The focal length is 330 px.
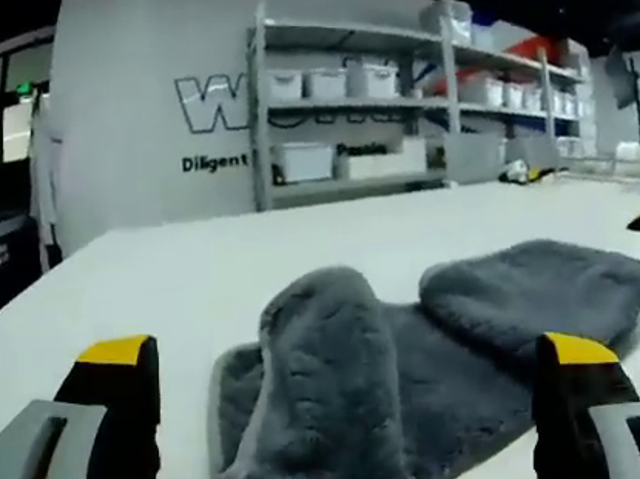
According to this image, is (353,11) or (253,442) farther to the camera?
(353,11)

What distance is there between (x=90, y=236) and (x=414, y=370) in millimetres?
2658

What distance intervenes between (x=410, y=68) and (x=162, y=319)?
3.15 meters

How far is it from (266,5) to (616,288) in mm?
2990

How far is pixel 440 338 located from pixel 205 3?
2917 millimetres

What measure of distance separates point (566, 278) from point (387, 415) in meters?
0.19

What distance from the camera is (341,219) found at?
2.503 feet

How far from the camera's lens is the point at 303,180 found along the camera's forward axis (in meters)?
2.32

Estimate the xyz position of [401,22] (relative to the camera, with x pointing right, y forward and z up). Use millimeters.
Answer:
(797, 2680, 2158)

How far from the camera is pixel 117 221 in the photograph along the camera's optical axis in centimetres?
219.2

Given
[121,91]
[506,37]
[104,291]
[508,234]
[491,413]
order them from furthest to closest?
1. [506,37]
2. [121,91]
3. [508,234]
4. [104,291]
5. [491,413]

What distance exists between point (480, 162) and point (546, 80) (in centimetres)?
160.7

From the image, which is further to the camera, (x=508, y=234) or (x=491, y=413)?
(x=508, y=234)

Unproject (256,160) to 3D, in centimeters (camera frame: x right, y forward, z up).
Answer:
(-49.5, 245.4, 59.8)

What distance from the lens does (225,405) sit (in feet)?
0.62

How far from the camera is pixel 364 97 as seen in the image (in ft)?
6.90

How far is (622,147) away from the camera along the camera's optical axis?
2.332 ft

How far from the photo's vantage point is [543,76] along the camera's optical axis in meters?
2.58

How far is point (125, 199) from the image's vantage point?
219.5 centimetres

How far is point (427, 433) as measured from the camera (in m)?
0.15

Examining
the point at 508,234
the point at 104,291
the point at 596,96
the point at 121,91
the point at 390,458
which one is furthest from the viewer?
the point at 596,96

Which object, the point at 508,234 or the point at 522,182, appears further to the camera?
the point at 522,182

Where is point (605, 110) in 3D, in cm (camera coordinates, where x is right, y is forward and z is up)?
(473.3, 356.1, 198.0)
